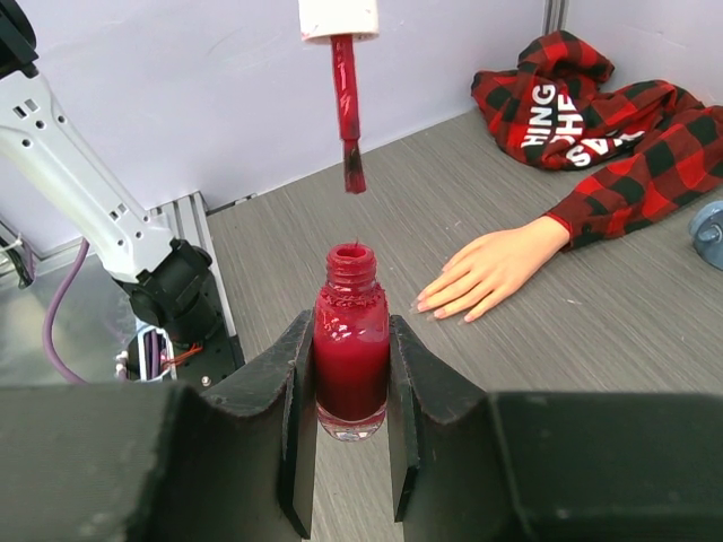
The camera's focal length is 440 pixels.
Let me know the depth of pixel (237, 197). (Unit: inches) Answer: 32.5in
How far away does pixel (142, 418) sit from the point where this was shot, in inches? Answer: 1.3in
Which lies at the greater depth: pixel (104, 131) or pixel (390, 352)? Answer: pixel (104, 131)
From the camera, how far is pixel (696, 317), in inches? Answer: 18.3in
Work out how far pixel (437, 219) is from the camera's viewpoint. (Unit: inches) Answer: 24.9in
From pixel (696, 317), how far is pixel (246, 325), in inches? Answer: 20.2in
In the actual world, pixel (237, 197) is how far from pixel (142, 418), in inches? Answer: 32.9in
